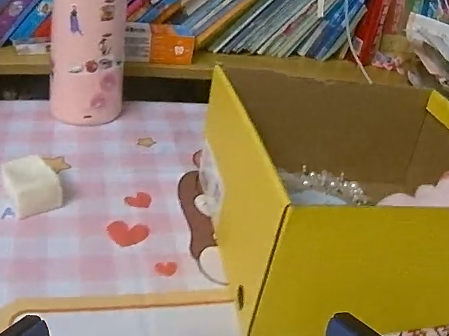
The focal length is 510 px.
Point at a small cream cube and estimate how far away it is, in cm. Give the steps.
Position in the image: (32, 186)
Edge pixels: (5, 192), (58, 177)
Span in the image = √((58 − 5)² + (192 − 177)²) = 55 px
Actual span ≈ 4.8 cm
Depth = focal length × actual span / span in the image = 510 × 4.8 / 55 = 44.5 cm
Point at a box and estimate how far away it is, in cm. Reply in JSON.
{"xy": [403, 269], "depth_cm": 31.1}
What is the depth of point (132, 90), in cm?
67.8
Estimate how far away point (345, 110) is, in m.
0.479
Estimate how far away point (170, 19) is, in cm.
67.7
